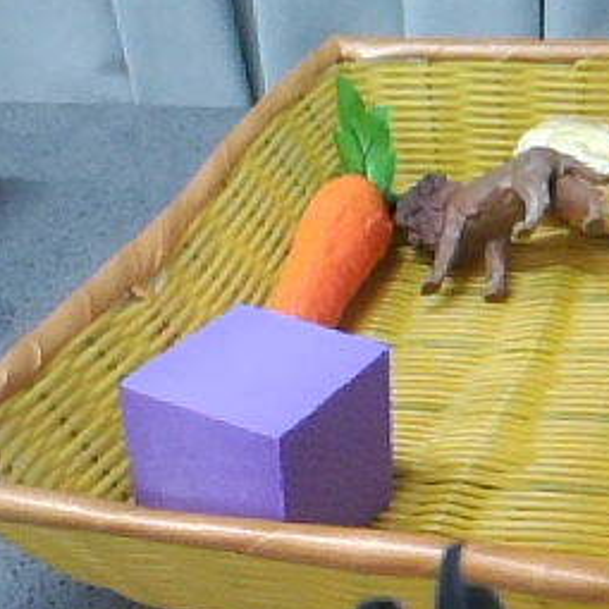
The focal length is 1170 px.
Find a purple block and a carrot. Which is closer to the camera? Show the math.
Purple block: pixel (259, 416), depth ≈ 33.3 cm
Carrot: pixel (345, 235), depth ≈ 50.5 cm
Depths: 33.3 < 50.5
Closer: purple block
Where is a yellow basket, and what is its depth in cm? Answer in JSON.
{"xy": [540, 402], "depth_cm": 44.6}
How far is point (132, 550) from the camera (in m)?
0.311
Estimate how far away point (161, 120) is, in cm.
77.9
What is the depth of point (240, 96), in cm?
79.0
